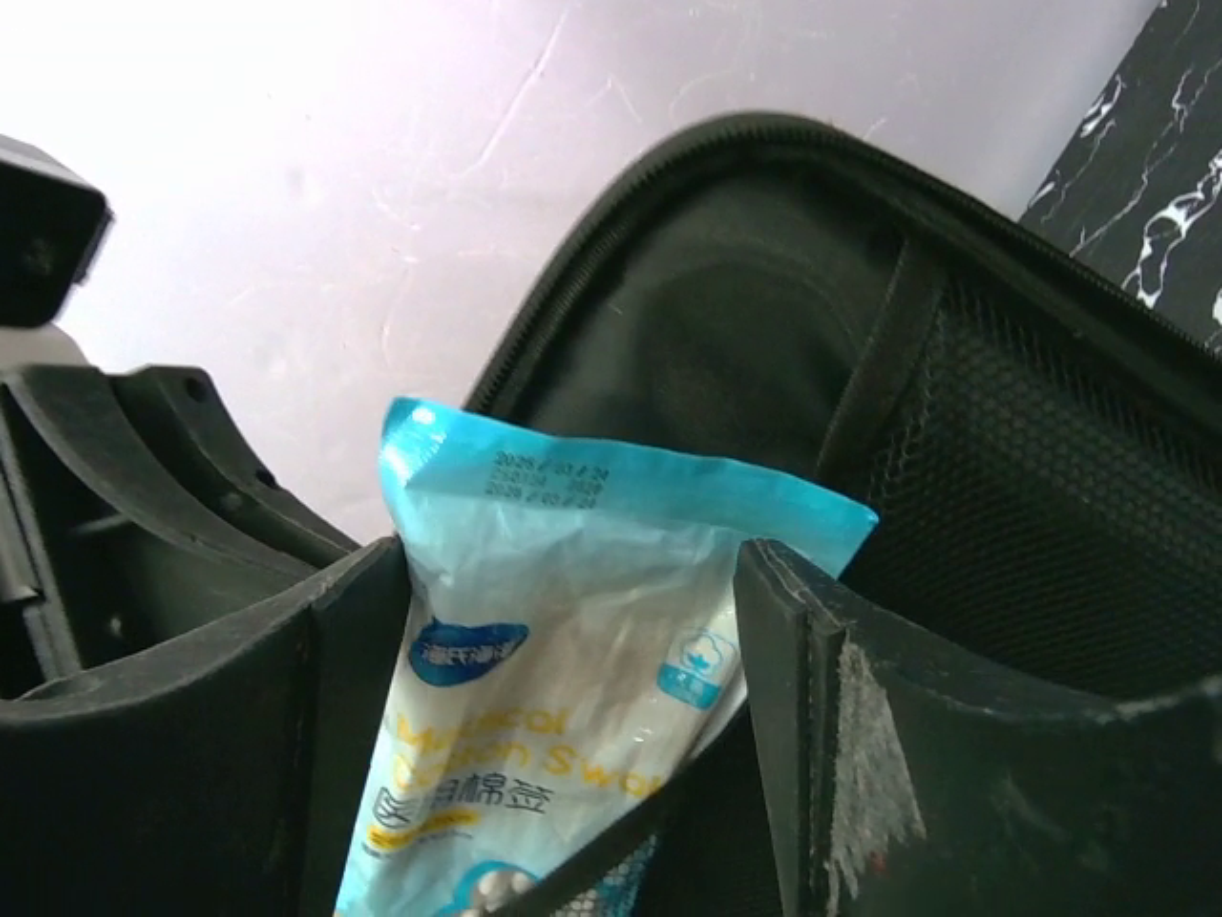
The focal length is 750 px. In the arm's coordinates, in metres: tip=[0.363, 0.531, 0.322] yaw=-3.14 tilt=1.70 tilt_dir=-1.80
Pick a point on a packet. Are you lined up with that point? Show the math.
Packet: pixel (569, 667)
Spot straight below the gripper: (604, 564)
Error right in the picture ≈ -0.024 m
Error up in the picture ≈ -0.006 m
Picture right, in the arm's axes = (cos(yaw), sin(yaw)) = (cos(-3.14), sin(-3.14)) = (-1.000, -0.002)
Picture up, in the arm's axes = (-sin(yaw), cos(yaw)) = (0.002, -1.000)
Move = error right · picture right + error up · picture up = -0.024 · (-1.000, -0.002) + (-0.006) · (0.002, -1.000) = (0.024, 0.006) m
New position = tip + move = (0.363, 0.531) + (0.024, 0.006) = (0.387, 0.537) m
Length of the move = √(0.024² + 0.006²) = 0.025 m
Lined up (within 0.02 m)? 0.025 ≥ 0.02, so no
